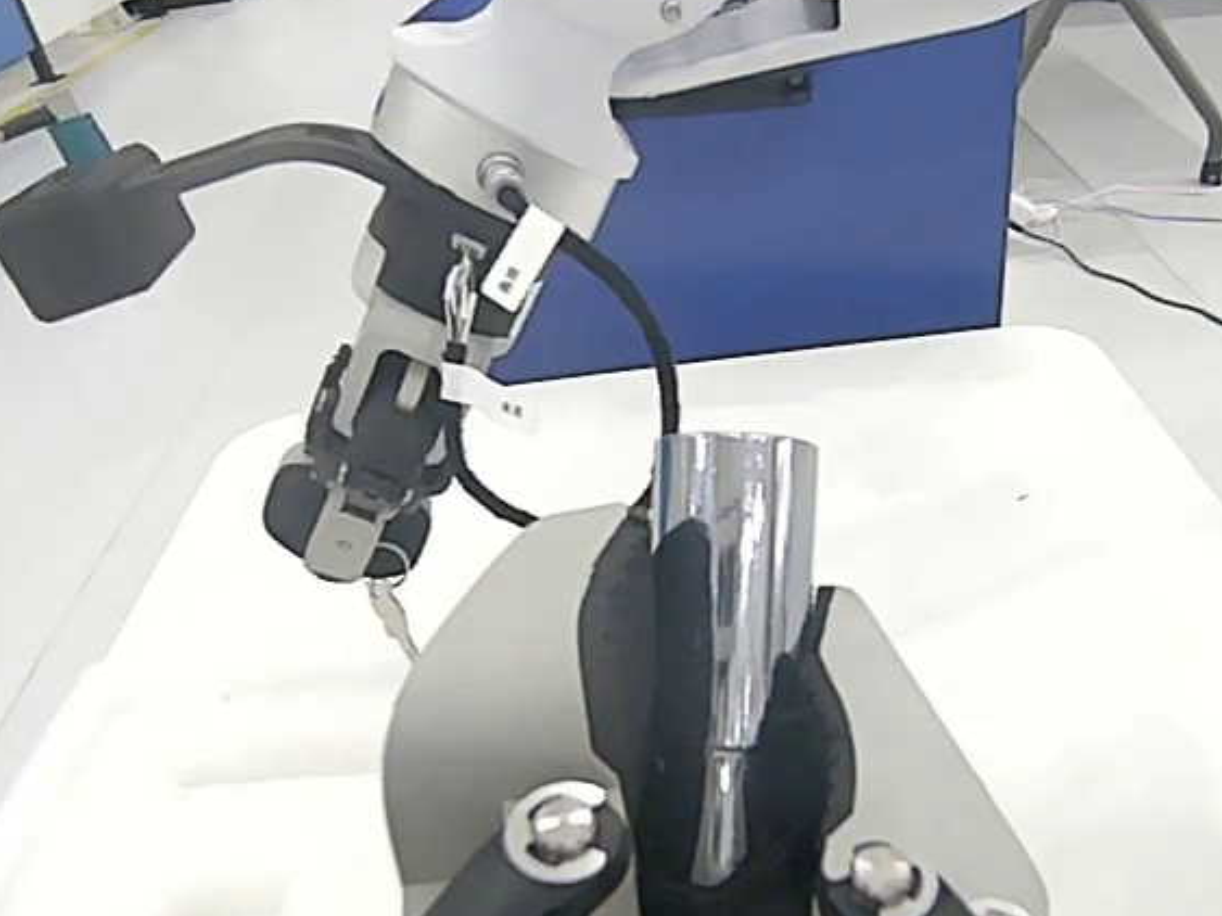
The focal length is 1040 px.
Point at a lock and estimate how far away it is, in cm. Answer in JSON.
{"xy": [736, 630], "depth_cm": 12.2}
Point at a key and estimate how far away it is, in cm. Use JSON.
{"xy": [389, 604], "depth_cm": 41.2}
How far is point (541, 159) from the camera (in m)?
0.30
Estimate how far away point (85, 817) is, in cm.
41.1
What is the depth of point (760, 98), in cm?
65.5
